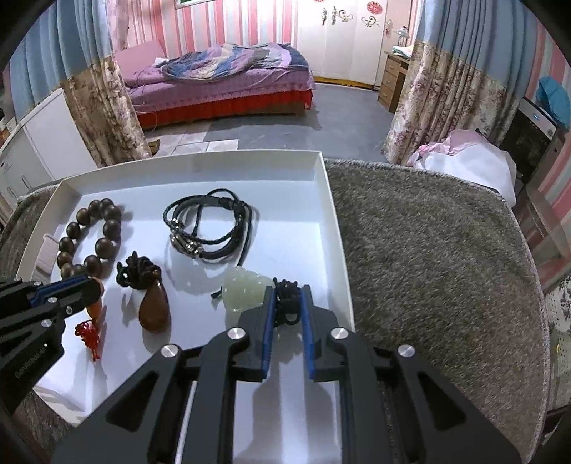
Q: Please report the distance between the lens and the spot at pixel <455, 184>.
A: 22.3 cm from the camera.
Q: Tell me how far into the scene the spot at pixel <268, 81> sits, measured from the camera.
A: I'd say 149.1 cm.
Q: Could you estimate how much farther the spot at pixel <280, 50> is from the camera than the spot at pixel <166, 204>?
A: Around 166.0 cm deeper.
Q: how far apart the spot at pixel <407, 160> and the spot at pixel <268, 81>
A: Roughly 125.1 cm in a straight line.
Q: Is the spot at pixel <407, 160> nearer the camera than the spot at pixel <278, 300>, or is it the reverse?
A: The spot at pixel <278, 300> is closer to the camera.
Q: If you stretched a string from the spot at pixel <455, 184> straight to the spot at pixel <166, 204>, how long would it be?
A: It comes to 34.3 cm.
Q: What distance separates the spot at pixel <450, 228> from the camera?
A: That's 18.1 cm.
